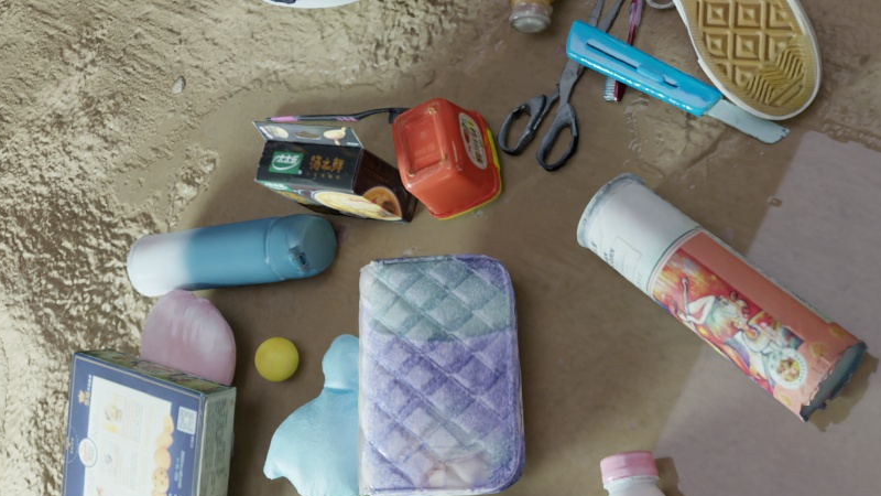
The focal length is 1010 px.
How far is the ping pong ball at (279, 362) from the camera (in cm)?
93.8
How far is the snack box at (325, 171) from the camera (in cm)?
92.2
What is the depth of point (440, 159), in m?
0.858
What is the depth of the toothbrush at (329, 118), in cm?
101.7
